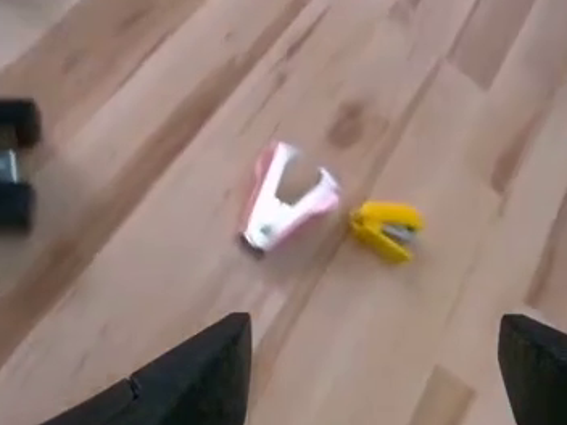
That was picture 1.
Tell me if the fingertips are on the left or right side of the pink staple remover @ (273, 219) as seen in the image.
right
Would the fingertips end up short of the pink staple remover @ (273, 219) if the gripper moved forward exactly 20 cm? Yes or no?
no
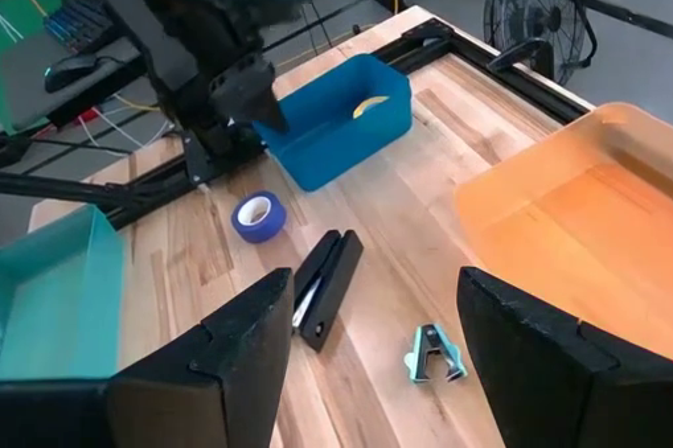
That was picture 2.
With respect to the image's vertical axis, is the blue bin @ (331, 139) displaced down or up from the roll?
up
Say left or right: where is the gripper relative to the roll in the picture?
right
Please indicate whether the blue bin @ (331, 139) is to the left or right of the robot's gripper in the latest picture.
left
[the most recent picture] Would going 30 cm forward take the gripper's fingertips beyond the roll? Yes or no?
no
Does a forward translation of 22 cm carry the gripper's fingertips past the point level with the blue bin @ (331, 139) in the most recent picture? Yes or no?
no
